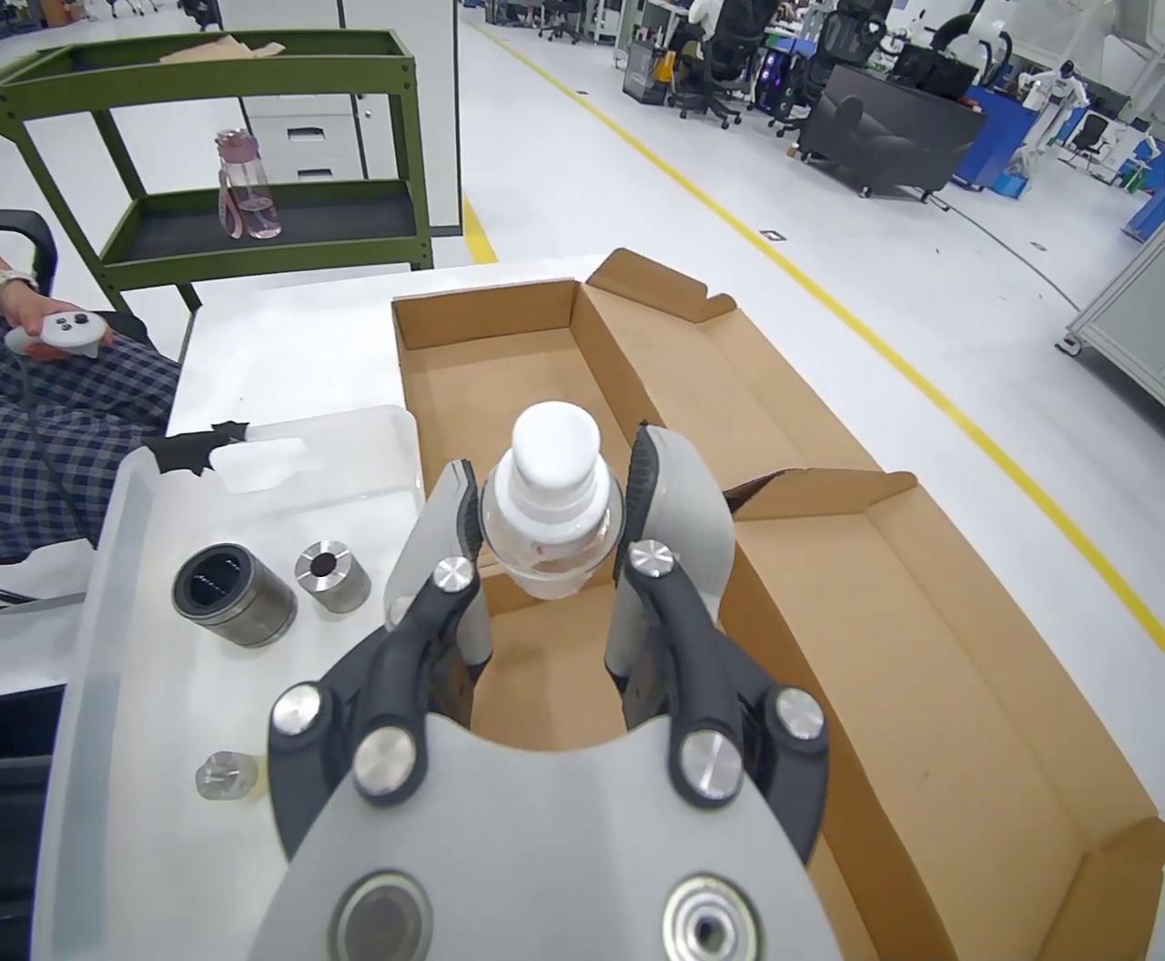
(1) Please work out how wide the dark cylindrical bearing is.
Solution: about 5.3 cm
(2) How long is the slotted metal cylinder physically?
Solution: about 5.9 cm
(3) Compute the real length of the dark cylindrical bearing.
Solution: about 8.2 cm
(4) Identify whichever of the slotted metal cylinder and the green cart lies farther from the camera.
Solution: the green cart
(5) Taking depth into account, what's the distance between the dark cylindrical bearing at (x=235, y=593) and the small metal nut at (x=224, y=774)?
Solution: about 10.3 cm
